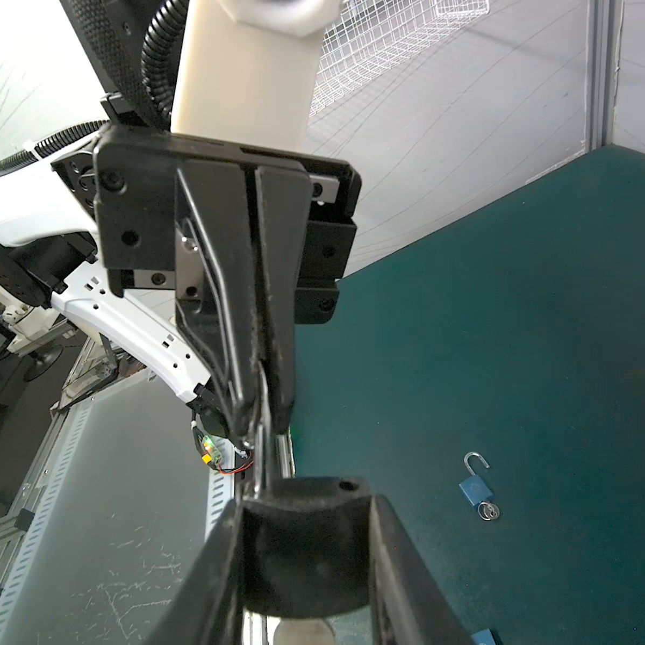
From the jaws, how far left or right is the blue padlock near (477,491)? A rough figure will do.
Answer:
The left/right gap between the gripper fingers and the blue padlock near (477,491) measures 179 mm right.
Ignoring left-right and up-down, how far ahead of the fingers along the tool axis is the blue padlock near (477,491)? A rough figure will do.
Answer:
Along where the gripper points, the separation between its tips and the blue padlock near (477,491) is 196 mm.
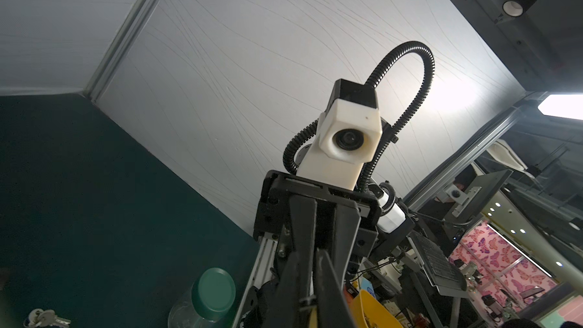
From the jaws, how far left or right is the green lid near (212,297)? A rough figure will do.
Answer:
The left/right gap between the gripper fingers and the green lid near (212,297) measures 172 mm left.
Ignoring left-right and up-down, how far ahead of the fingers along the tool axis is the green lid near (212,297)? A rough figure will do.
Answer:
Along where the gripper points, the separation between its tips and the green lid near (212,297) is 181 mm.
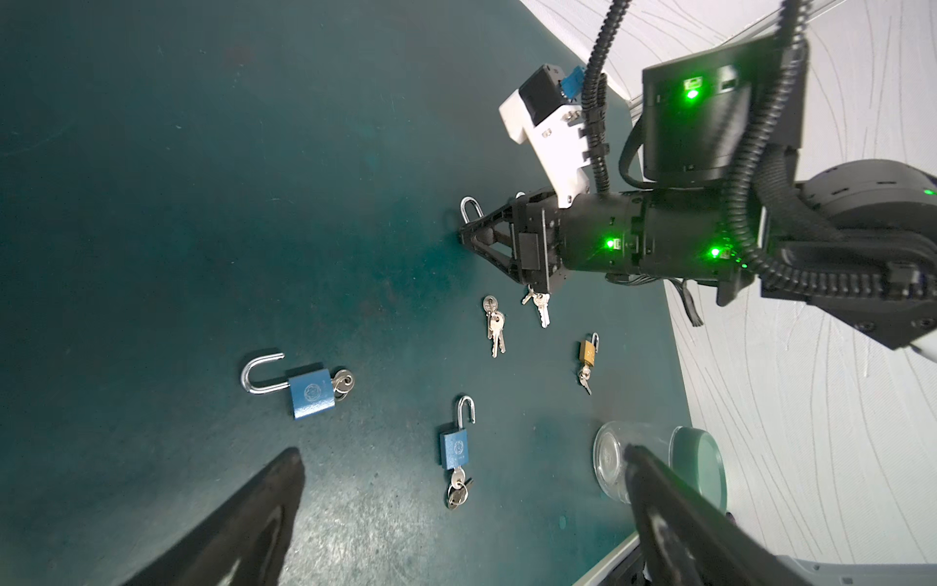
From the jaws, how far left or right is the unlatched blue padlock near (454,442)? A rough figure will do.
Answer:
The left/right gap between the gripper fingers and the unlatched blue padlock near (454,442) measures 4 mm left.
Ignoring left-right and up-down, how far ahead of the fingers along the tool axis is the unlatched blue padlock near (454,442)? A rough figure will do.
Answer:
Along where the gripper points, the separation between its tips and the unlatched blue padlock near (454,442) is 122 mm.
